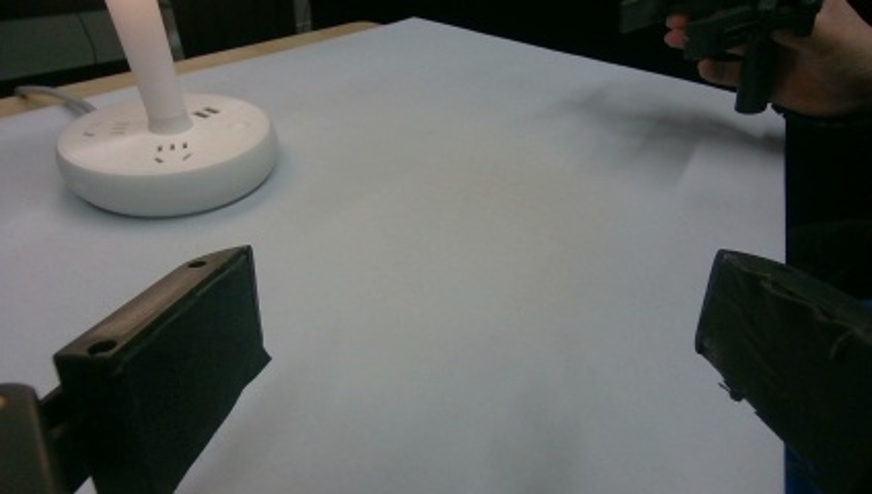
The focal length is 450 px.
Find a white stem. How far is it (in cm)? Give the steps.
Position in the image: (165, 101)
Opposite edges: (133, 70), (172, 57)
Size in the image = √((172 - 133)² + (70 - 57)²) = 41 px
True size ≈ 2.1 cm
Distance from the camera = focal length × true size / size in the image = 450 × 2.1 / 41 = 23.0 cm
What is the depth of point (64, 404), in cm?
6.0
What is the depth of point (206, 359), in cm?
7.4
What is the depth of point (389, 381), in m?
0.179
